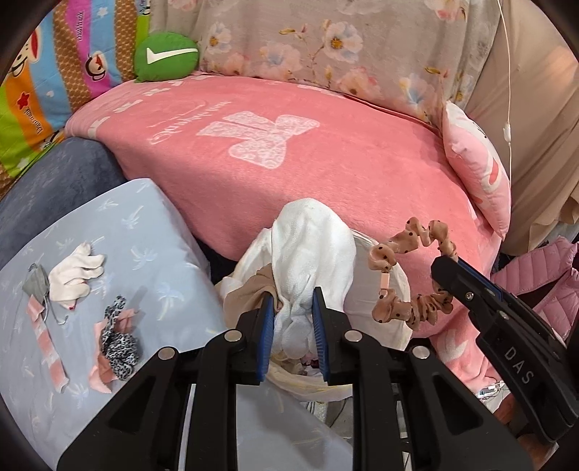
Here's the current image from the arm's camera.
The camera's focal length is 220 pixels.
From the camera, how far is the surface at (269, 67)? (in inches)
30.0 inches.
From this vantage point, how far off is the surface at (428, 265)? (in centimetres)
32.3 centimetres.
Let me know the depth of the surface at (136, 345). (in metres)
0.193 metres.
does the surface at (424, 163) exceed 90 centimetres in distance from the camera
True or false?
False.
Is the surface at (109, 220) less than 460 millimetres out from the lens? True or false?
True.
